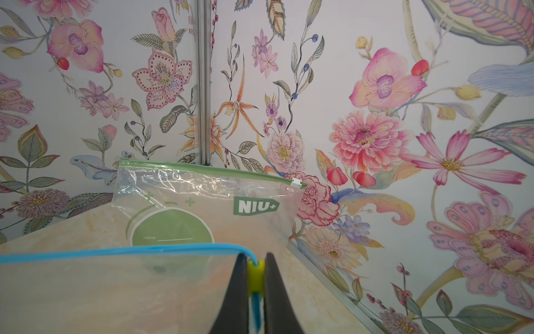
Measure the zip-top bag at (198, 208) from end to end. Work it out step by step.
Physical size: about 24.6 cm
Edge pixels: (112, 200), (294, 217)
Size in pixels = sqrt((294 - 112)^2 + (217 - 200)^2) = 183 px
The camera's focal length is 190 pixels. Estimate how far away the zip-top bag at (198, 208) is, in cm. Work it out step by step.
Depth = focal length * physical size / size in pixels = 190 * 24.6 / 183 = 25.5 cm
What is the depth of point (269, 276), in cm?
7.6
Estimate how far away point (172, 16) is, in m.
0.48
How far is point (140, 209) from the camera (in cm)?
24.8
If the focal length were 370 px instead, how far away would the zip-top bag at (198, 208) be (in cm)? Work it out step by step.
Depth = focal length * physical size / size in pixels = 370 * 24.6 / 183 = 49.7 cm
